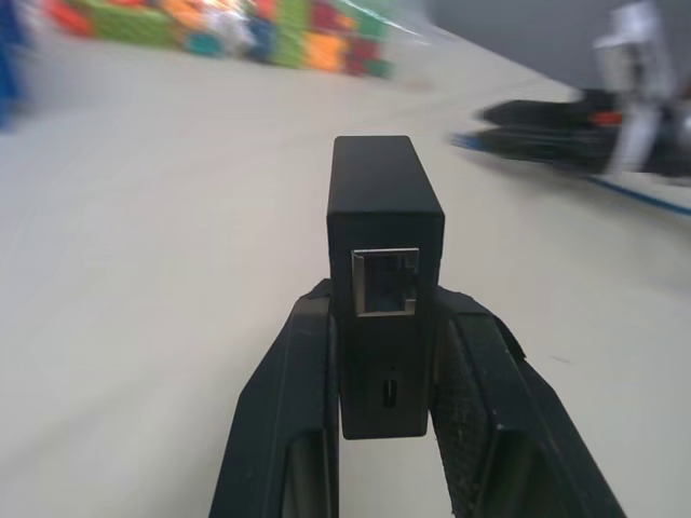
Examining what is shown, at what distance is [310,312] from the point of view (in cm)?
8.0

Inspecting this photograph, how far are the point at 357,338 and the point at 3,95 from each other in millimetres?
307

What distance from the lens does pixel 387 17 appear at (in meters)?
0.419

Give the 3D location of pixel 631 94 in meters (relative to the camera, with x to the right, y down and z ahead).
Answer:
(0.187, -0.109, 0.275)

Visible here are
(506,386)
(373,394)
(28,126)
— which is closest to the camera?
(506,386)

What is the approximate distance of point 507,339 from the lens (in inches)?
2.81

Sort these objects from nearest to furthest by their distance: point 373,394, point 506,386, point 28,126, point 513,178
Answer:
point 506,386
point 373,394
point 28,126
point 513,178

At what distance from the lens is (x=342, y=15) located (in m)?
0.401

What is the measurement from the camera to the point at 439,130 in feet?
1.244

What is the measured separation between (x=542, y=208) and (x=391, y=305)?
0.280 metres

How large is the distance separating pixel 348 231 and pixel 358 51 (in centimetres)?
40.7

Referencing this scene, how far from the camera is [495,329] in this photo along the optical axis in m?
0.073

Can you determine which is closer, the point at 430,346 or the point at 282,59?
the point at 430,346

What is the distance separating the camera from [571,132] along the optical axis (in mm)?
305

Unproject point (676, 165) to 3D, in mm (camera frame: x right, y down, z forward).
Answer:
(222, -64, 282)

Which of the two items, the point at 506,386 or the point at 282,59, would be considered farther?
the point at 282,59

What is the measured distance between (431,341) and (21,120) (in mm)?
301

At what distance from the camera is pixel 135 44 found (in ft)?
1.254

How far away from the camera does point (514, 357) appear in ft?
0.220

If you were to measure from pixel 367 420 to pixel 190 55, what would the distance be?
1.323ft

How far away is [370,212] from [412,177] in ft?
0.056

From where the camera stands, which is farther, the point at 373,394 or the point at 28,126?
the point at 28,126

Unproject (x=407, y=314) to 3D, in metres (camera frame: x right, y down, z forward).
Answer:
(0.011, 0.010, 0.078)
